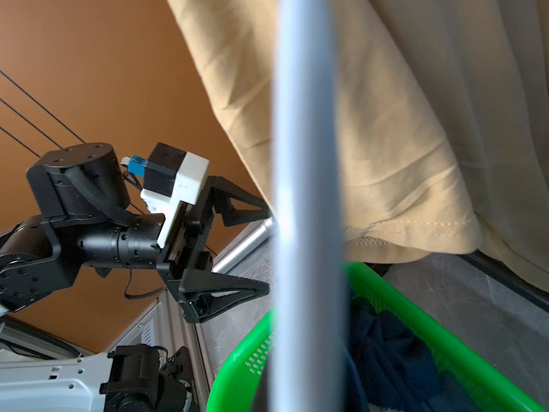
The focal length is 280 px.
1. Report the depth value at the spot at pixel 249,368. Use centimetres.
39 centimetres
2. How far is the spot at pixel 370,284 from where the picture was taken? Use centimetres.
33 centimetres
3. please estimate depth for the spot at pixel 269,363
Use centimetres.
8 centimetres
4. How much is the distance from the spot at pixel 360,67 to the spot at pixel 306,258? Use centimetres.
7 centimetres
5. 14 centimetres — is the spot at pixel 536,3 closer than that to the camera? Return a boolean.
false
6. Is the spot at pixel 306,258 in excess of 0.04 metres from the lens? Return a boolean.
true
